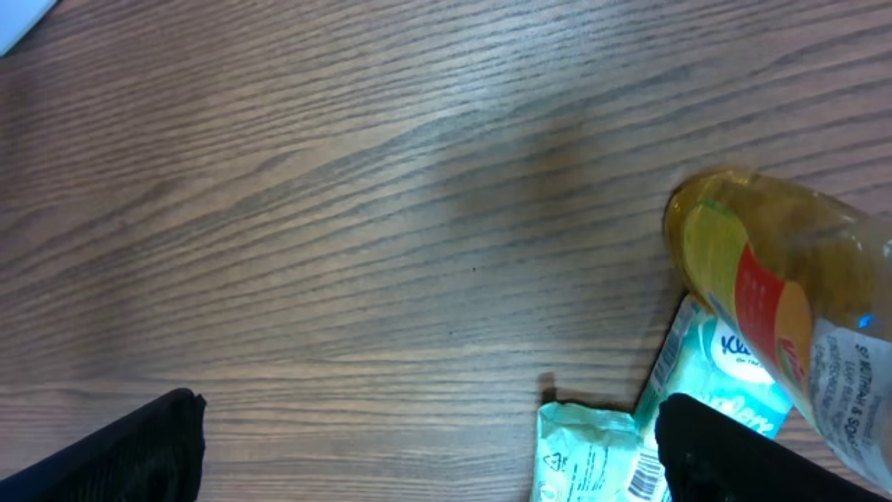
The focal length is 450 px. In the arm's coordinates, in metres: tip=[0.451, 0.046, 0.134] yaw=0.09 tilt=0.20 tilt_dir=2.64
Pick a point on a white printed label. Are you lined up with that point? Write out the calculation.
White printed label: pixel (850, 375)
Spot straight below the gripper: (490, 235)
Offset right in the picture ≈ 0.080 m
Offset up in the picture ≈ 0.012 m, after correcting for the viewing angle (in raw pixels, the point is below the landing spot)
Picture right, in the arm's axes = (cos(yaw), sin(yaw)) = (cos(0.09), sin(0.09)) = (0.996, 0.090)
Picture up, in the arm's axes = (-sin(yaw), cos(yaw)) = (-0.090, 0.996)
Move = offset right × picture right + offset up × picture up = 0.080 × (0.996, 0.090) + 0.012 × (-0.090, 0.996) = (0.079, 0.019) m
Target = tip + move = (0.451, 0.046) + (0.079, 0.019) = (0.530, 0.065) m
Distance to move = √(0.079² + 0.019²) = 0.081 m
Lined up (within 0.02 m)? 0.081 ≥ 0.02, so no
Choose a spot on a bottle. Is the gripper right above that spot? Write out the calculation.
Bottle: pixel (782, 255)
Spot straight below the gripper: (490, 235)
Offset right in the picture ≈ 0.082 m
Offset up in the picture ≈ 0.026 m, after correcting for the viewing angle (in raw pixels, the point is below the landing spot)
Picture right, in the arm's axes = (cos(yaw), sin(yaw)) = (cos(0.09), sin(0.09)) = (0.996, 0.090)
Picture up, in the arm's axes = (-sin(yaw), cos(yaw)) = (-0.090, 0.996)
Move = offset right × picture right + offset up × picture up = 0.082 × (0.996, 0.090) + 0.026 × (-0.090, 0.996) = (0.079, 0.033) m
Target = tip + move = (0.451, 0.046) + (0.079, 0.033) = (0.530, 0.079) m
Distance to move = √(0.079² + 0.033²) = 0.086 m
Lined up (within 0.02 m)? 0.086 ≥ 0.02, so no
